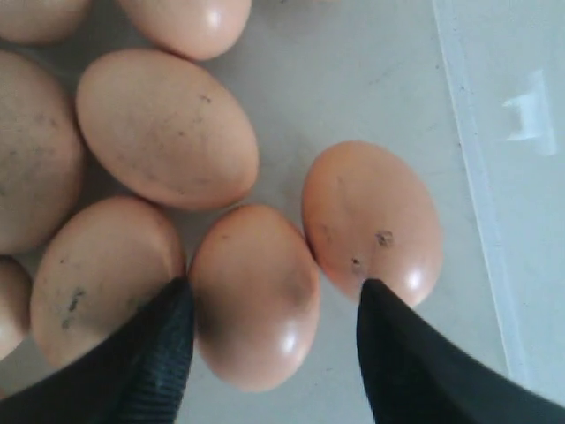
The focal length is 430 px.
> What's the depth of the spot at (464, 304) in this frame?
18 cm
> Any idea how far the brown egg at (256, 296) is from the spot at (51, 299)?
5 cm
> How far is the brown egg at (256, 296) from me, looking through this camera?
12 cm
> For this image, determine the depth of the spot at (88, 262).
12 cm
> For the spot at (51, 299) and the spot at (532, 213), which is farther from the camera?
the spot at (532, 213)
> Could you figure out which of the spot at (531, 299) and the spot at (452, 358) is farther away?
the spot at (531, 299)
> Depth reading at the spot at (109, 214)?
12 cm
